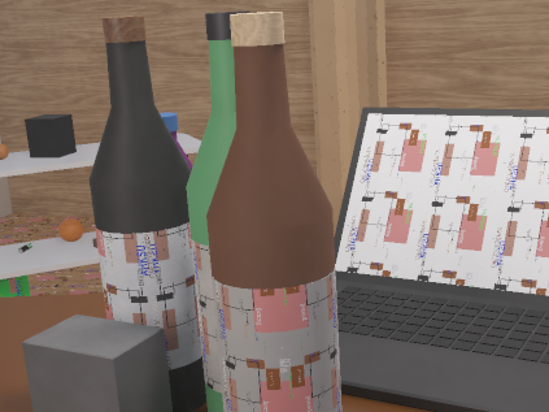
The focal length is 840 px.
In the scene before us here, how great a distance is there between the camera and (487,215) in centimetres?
85.0

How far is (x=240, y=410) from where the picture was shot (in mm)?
506

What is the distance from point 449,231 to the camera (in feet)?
2.831

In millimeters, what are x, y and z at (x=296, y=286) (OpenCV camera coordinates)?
(13, 46, 480)

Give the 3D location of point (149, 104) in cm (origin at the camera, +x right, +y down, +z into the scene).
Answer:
(-9.1, -7.4, 62.2)

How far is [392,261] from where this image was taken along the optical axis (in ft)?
2.892

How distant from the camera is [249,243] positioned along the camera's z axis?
0.473 meters

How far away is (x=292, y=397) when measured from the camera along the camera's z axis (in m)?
0.495

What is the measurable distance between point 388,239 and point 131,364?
0.402 m

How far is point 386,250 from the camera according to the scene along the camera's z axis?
88.9cm

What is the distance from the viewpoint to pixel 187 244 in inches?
25.02

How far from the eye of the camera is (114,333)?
58.6cm

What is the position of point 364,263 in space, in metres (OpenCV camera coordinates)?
(0.096, 0.061, 0.896)
